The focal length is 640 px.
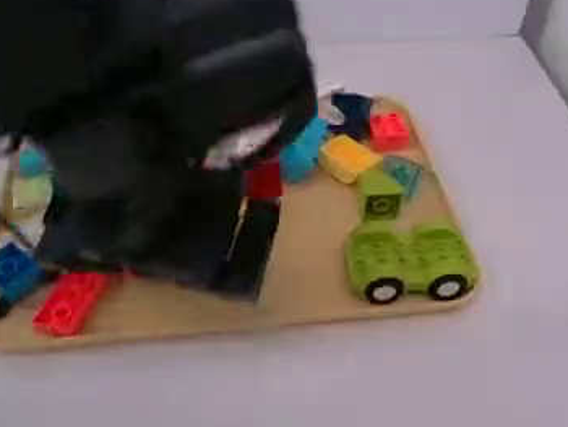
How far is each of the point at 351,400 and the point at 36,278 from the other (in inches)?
9.73

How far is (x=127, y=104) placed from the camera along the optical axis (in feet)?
0.85

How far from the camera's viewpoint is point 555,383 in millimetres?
434

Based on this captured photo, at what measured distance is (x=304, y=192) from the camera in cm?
56.6

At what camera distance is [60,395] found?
42.1 centimetres

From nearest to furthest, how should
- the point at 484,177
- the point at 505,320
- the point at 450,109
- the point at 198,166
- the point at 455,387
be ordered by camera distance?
1. the point at 198,166
2. the point at 455,387
3. the point at 505,320
4. the point at 484,177
5. the point at 450,109

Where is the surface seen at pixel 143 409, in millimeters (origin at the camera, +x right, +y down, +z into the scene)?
(-93, 131, 415)

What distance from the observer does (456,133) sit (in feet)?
2.10

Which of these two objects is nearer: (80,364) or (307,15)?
(80,364)

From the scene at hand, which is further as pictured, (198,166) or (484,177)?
(484,177)

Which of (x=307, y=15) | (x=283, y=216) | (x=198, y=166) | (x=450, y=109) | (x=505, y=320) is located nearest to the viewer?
(x=198, y=166)

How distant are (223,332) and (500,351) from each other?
20.1 centimetres

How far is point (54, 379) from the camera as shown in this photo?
43.0 cm

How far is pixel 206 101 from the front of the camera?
0.857 feet

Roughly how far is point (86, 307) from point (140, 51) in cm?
26.1

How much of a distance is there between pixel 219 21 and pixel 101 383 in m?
0.28

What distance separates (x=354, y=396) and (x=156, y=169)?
221 millimetres

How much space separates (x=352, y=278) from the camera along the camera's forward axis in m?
0.47

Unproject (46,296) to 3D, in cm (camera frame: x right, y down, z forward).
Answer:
(-17.9, 6.3, 47.5)

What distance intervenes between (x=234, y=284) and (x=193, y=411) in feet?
0.37

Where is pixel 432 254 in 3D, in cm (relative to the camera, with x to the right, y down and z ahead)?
(11.2, 3.1, 48.2)

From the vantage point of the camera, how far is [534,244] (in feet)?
1.74

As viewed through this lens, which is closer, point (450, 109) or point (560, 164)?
point (560, 164)
